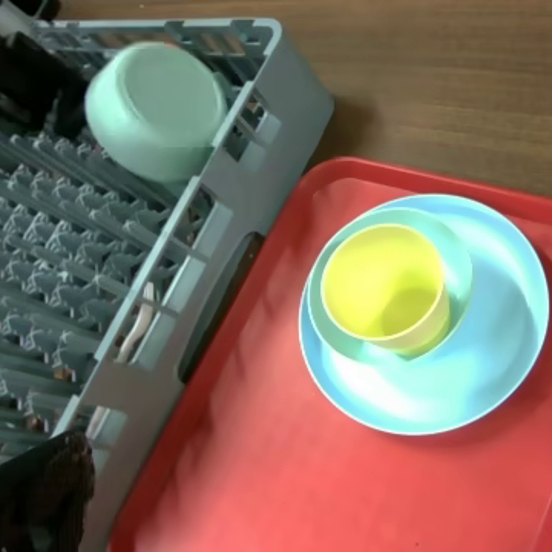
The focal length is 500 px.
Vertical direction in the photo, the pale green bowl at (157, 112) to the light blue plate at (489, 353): down.
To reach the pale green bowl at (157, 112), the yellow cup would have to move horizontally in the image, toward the left.
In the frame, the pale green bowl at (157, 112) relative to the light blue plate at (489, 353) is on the left.
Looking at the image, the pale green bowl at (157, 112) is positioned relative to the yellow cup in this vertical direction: up.
